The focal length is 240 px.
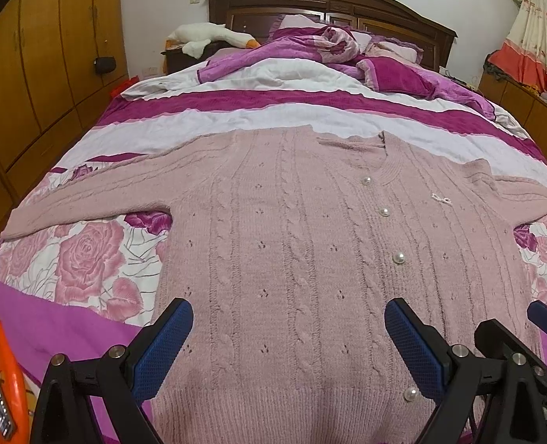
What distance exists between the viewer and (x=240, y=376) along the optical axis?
160mm

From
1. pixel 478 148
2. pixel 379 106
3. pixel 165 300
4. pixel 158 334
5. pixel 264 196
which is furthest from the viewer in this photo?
pixel 379 106

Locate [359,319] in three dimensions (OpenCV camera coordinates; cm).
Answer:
(7.3, 8.3, 18.5)

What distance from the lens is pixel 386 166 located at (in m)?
0.340

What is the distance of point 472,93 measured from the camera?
0.595 meters

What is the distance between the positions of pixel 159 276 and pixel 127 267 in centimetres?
4.6

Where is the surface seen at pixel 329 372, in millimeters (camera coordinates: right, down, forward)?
(42, 119, 161)

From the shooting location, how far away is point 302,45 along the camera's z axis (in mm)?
668

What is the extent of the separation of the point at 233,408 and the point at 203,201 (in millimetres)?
217

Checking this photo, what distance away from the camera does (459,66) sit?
4.583 ft

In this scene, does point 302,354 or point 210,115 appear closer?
point 302,354

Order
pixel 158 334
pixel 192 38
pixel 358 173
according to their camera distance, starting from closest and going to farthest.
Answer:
pixel 158 334, pixel 358 173, pixel 192 38

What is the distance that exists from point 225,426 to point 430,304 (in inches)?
8.37

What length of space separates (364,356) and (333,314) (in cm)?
4.6

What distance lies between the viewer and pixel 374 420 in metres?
0.134

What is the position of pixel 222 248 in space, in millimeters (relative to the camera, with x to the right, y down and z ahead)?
(-49, 25, 230)

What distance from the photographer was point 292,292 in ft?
0.665

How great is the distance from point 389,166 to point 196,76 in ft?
2.284

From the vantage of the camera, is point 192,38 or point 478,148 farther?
point 192,38

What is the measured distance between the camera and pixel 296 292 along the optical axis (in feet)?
0.664

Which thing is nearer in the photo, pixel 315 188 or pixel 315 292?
pixel 315 292

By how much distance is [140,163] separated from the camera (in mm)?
351

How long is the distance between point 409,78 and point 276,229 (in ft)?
2.615
